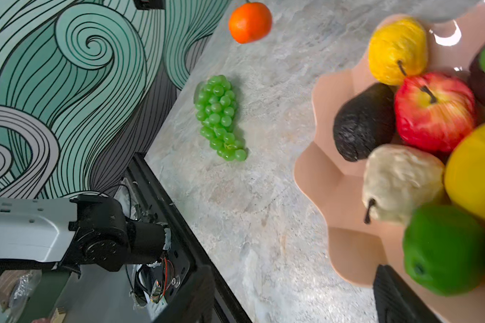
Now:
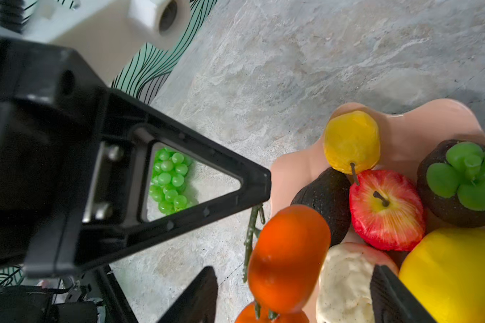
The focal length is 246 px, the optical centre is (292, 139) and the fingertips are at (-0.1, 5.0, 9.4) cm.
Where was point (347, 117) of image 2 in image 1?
[393, 24]
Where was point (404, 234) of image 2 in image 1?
[452, 124]
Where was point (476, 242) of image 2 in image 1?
out of view
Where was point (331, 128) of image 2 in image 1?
[376, 36]
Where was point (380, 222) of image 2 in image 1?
[427, 116]
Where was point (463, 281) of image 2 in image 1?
out of view
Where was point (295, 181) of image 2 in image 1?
[338, 99]
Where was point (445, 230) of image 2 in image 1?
out of view
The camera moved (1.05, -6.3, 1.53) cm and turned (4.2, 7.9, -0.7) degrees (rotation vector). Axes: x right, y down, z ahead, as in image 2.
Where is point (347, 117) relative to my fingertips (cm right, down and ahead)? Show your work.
In image 1: (393, 24)
Lens distortion: small, but non-square pixels can throw off triangulation
Depth by eye ≈ 22.7 cm
Right of the camera = (x - centre x) * depth / focal length = (347 - 292) * 22.7 / 246 = 5.1 cm
Down from the camera = (y - centre y) * depth / focal length = (117 - 139) * 22.7 / 246 = -2.0 cm
From the fingertips = (right, down, depth) - fingertips = (5.1, -2.0, 22.7) - (-0.1, 5.0, 9.4) = (5.2, -7.0, 13.3) cm
Is that point where the fingertips would close? no
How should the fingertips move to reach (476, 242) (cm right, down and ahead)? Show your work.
In image 1: out of view, so can't triangulate
Depth by eye ≈ 16.8 cm
Right of the camera ≈ 12.6 cm
Down from the camera ≈ 6.7 cm
From the fingertips = (right, down, depth) - fingertips = (12.6, 6.7, 16.8) - (-0.1, 5.0, 9.4) = (12.7, 1.7, 7.4) cm
Is that point where the fingertips would close? no
